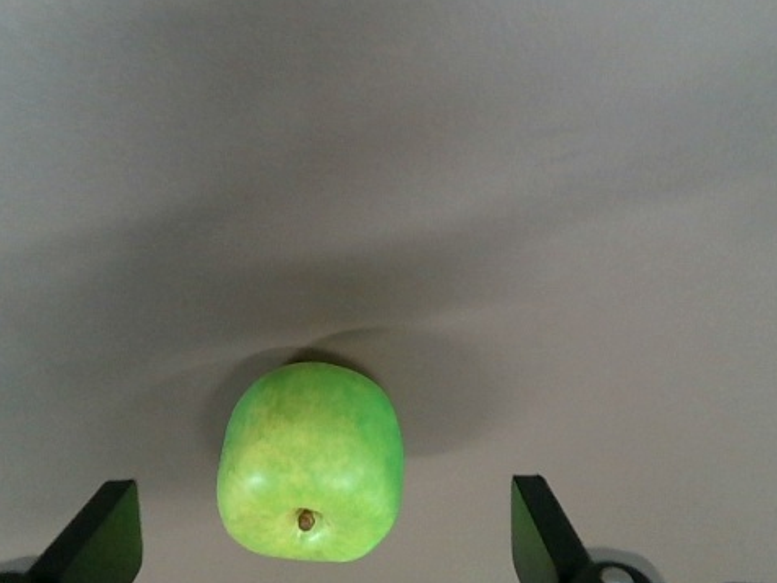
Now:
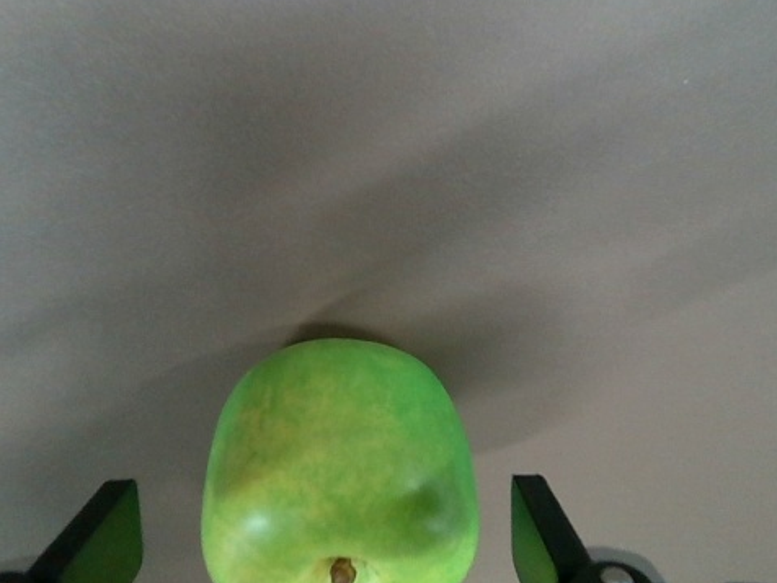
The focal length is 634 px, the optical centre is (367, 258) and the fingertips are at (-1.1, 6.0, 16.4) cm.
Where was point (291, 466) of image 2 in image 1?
[284, 447]
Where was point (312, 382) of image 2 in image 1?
[305, 394]
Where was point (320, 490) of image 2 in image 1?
[300, 465]
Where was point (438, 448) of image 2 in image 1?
[380, 449]
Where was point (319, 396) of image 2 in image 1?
[308, 404]
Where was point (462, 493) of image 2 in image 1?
[392, 480]
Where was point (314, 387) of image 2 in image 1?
[305, 398]
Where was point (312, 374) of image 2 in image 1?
[306, 389]
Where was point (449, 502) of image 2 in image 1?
[382, 484]
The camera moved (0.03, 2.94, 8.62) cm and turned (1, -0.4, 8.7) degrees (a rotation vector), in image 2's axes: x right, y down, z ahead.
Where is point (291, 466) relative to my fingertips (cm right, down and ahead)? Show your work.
Match in image 1: (284, 447)
Lens distortion: small
Corrected for the turn = (284, 447) rotated by (-1, 0.4, -8.7) degrees = (319, 469)
Shift in x = 319 - 291 = 28 px
Pixels from centre = 319 - 367 = -48 px
Depth = (focal length · move right - pixels from centre · move ahead) / shift = (634 · 0.03 - (-48) · 8.62) / 28 = (19.02 - (-413.76)) / 28 = 432.78 / 28 = 15.5 cm
Right of the camera = (x - centre x) · depth / focal length = (291 - 367) · 15.5 / 634 = -1.9 cm
Down from the camera = (y - centre y) · depth / focal length = (466 - 258) · 15.5 / 634 = 5.1 cm
From the fingertips = (right, down, depth) - fingertips = (-1.9, 5.1, 15.5) - (-1.1, 6.0, 16.4) = (-0.8, -0.9, -0.9) cm
If I closed now, would that point be between the fingertips? yes
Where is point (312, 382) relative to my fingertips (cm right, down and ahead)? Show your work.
Match in image 1: (305, 394)
Lens distortion: small
Corrected for the turn = (305, 394) rotated by (-1, 0.4, -8.7) degrees = (331, 413)
Shift in y = 413 - 382 = 31 px
Pixels from centre = 413 - 258 = 155 px
Depth = (focal length · move down - pixels from centre · move ahead) / shift = (634 · 2.94 - 155 · 8.62) / 31 = (1863.96 - 1336.1) / 31 = 527.86 / 31 = 17.0 cm
Right of the camera = (x - centre x) · depth / focal length = (312 - 367) · 17.0 / 634 = -1.5 cm
Down from the camera = (y - centre y) · depth / focal length = (382 - 258) · 17.0 / 634 = 3.3 cm
From the fingertips = (right, down, depth) - fingertips = (-1.5, 3.3, 17.0) - (-1.1, 6.0, 16.4) = (-0.4, -2.7, 0.6) cm
If I closed now, would that point be between the fingertips? no
